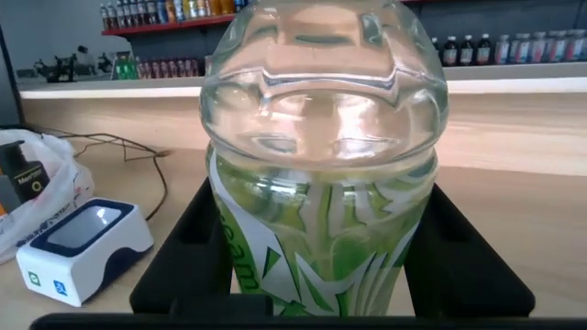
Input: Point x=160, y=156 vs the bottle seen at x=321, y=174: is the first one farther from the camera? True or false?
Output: True.
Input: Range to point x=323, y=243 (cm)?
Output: 7.5 cm.
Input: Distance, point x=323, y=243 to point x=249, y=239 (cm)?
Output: 2.0 cm.
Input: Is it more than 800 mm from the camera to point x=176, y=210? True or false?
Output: False.
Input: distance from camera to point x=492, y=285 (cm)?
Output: 6.6 cm.
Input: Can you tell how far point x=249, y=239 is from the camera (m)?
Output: 0.080 m.
